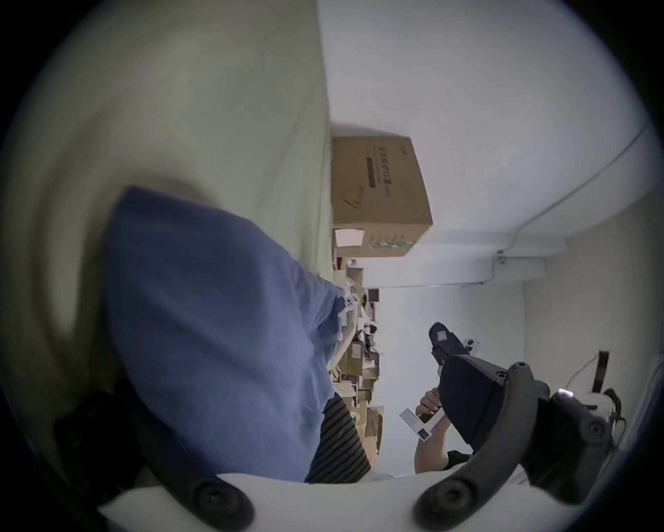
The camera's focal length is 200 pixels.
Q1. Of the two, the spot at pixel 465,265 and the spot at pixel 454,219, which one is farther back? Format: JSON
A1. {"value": "spot at pixel 465,265"}

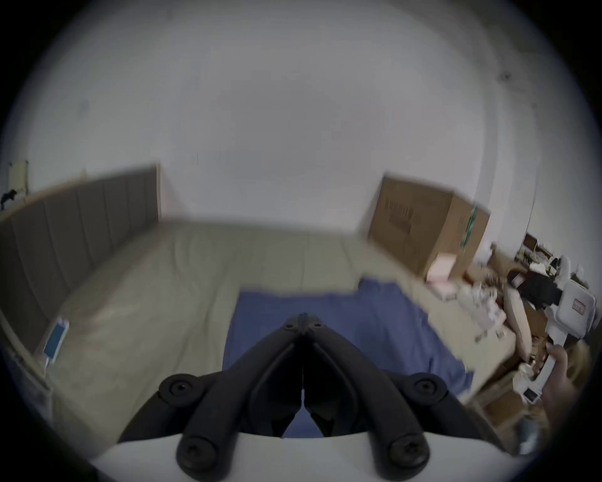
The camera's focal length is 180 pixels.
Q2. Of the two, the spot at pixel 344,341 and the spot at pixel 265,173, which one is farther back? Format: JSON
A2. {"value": "spot at pixel 265,173"}

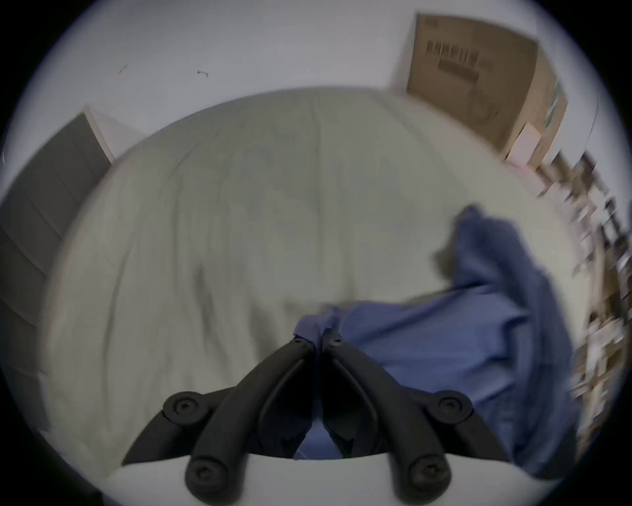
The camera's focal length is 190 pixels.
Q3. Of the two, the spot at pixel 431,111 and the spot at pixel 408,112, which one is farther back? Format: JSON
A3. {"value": "spot at pixel 431,111"}

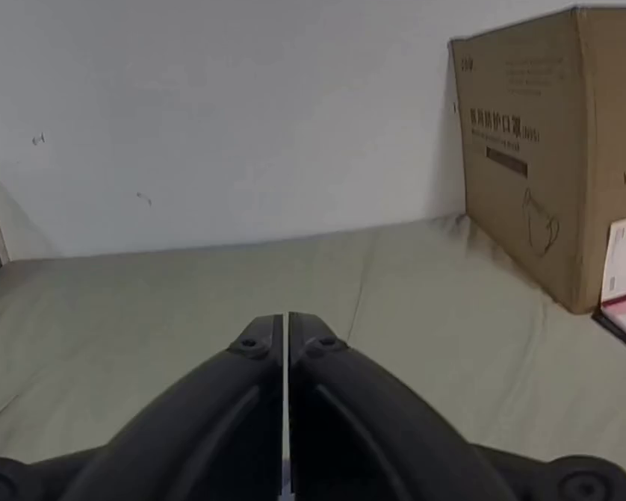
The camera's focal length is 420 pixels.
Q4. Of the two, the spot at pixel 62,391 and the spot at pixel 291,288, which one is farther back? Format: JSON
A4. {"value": "spot at pixel 291,288"}

